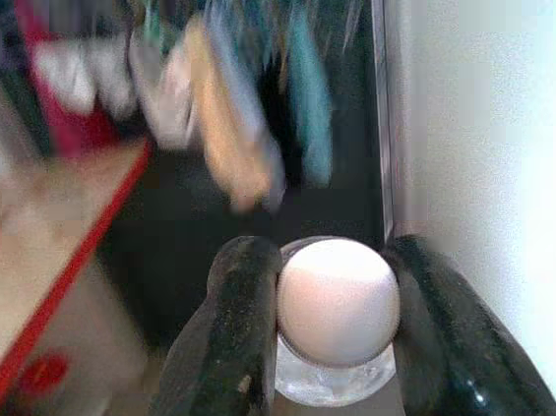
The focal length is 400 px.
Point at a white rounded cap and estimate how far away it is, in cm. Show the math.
Position in the image: (337, 289)
Edges: (338, 239), (338, 366)
Apparent size = 366 − 239 = 127 px
Real size ≈ 2.7 cm
Distance from the camera = focal length × real size / apparent size = 400 × 2.7 / 127 = 8.5 cm
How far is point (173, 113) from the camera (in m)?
0.683
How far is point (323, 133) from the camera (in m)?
0.847
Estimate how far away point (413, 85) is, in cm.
80.4
